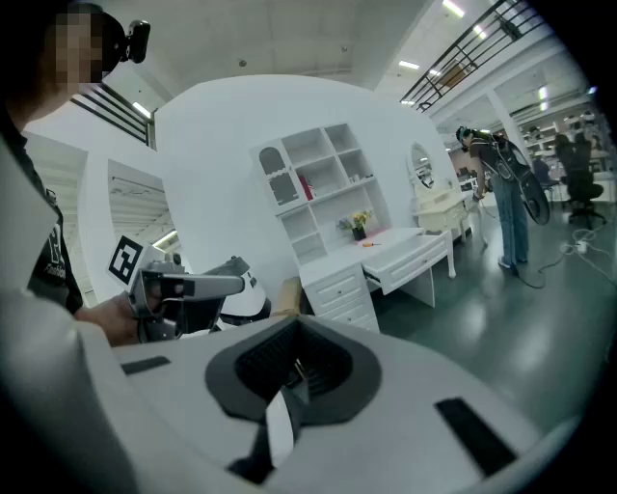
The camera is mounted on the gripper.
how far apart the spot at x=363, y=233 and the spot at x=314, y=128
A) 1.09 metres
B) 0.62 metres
A) 1.09 metres
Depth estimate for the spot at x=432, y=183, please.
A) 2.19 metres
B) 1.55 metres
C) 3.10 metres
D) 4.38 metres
B) 1.55 metres
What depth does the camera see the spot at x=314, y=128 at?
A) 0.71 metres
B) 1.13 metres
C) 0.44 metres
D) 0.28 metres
B) 1.13 metres
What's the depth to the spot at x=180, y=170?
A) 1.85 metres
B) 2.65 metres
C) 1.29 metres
C) 1.29 metres
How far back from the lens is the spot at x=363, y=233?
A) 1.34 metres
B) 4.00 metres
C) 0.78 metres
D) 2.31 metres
A) 1.34 metres
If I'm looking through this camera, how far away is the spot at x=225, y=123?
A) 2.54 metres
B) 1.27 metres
B) 1.27 metres
